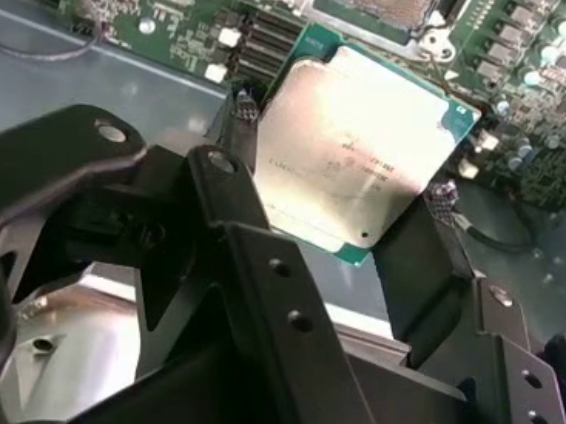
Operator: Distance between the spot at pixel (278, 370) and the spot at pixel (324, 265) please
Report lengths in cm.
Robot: 17.7
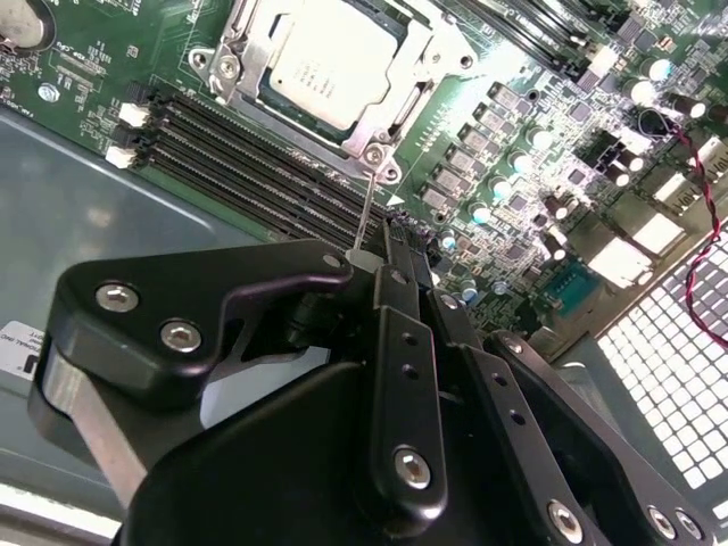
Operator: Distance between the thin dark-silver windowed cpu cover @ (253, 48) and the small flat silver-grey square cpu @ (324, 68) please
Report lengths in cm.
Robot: 2.9
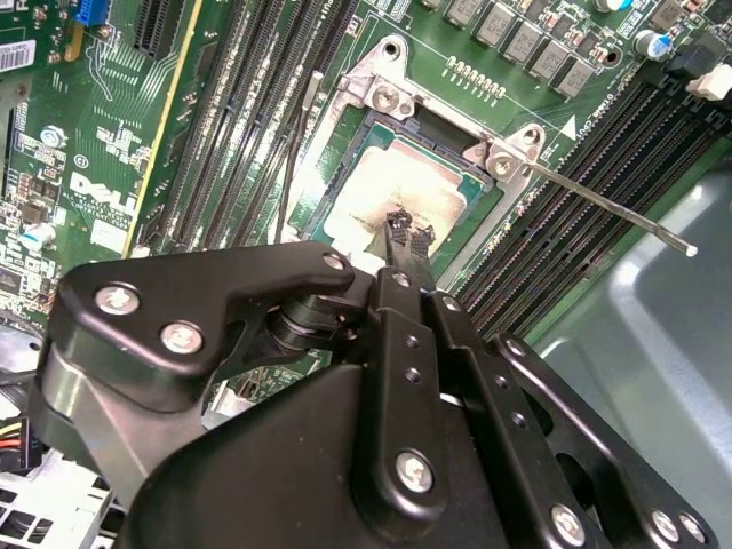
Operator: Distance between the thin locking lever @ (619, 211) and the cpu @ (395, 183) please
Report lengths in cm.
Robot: 7.3
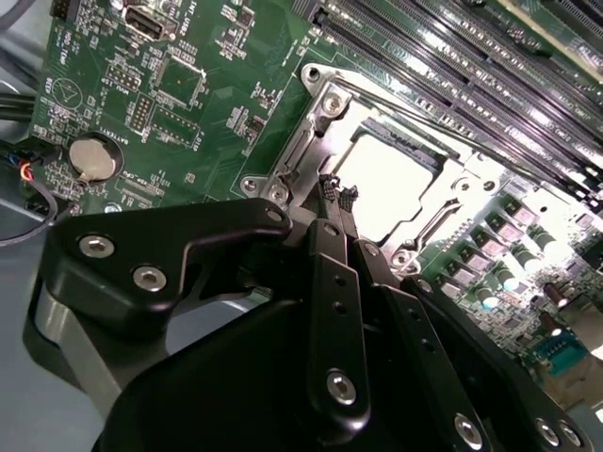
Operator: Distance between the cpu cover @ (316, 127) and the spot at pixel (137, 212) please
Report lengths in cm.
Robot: 8.9
